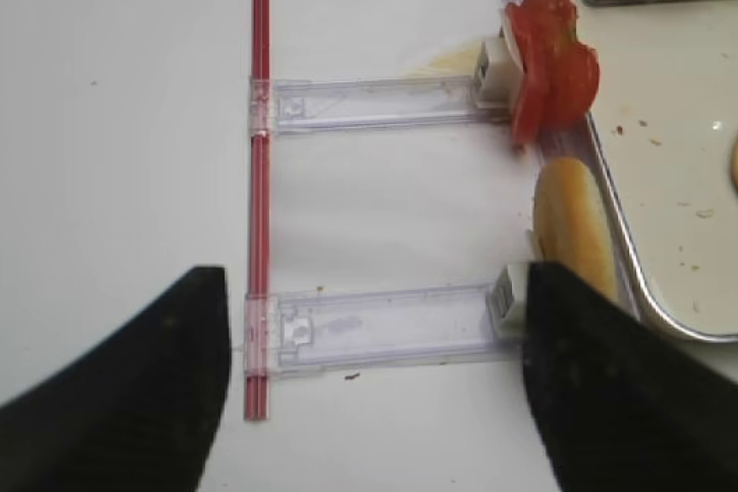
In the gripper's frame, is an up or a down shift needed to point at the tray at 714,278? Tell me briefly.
You'd move down.
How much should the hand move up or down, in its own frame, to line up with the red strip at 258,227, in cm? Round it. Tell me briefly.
Move the gripper 10 cm down.
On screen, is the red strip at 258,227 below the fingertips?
No.
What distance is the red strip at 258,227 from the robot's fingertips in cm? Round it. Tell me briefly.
It's 25 cm.
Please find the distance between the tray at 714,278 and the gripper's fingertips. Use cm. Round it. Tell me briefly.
29 cm in a straight line.
